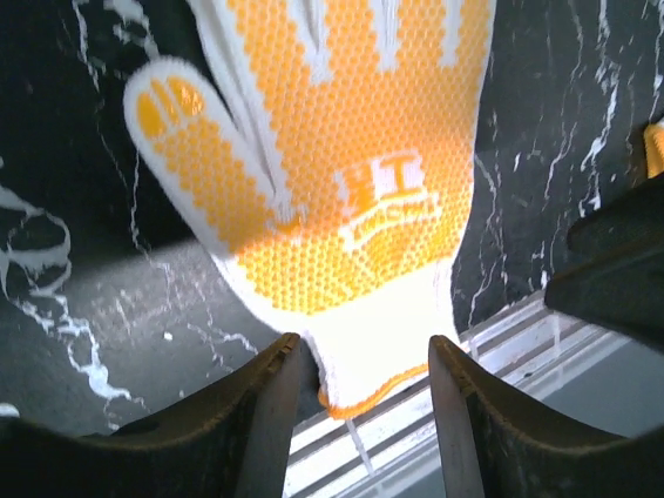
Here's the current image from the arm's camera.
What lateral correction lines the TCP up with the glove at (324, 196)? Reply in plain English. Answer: Compared with the fingertips, the glove at (324, 196) sits off to the side by 0.6 inches to the left.
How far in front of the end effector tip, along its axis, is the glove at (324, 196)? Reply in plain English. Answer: In the pointing direction, the distance still to close between the jaws and the glove at (324, 196) is 2.4 inches.
